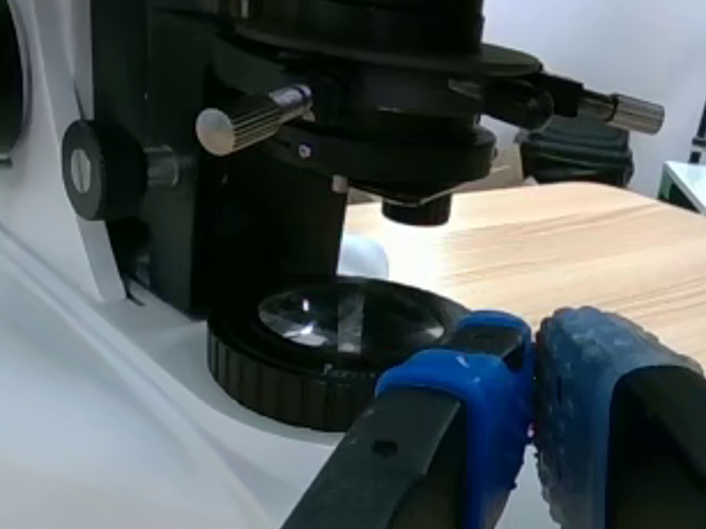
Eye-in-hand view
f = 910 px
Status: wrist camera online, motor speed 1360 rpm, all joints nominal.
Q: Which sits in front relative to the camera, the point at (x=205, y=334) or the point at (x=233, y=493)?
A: The point at (x=233, y=493)
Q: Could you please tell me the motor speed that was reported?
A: The reported motor speed is 1360 rpm.
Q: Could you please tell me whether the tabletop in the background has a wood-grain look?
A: Yes, it does.
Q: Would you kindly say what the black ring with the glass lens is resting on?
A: The white base of the instrument.
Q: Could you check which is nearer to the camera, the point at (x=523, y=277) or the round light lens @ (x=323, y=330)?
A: The round light lens @ (x=323, y=330)
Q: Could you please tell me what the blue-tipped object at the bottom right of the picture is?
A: It is a gripper with two soft-covered fingertips.
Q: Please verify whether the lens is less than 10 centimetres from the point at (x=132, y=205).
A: Nope
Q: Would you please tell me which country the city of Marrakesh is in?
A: Morocco.
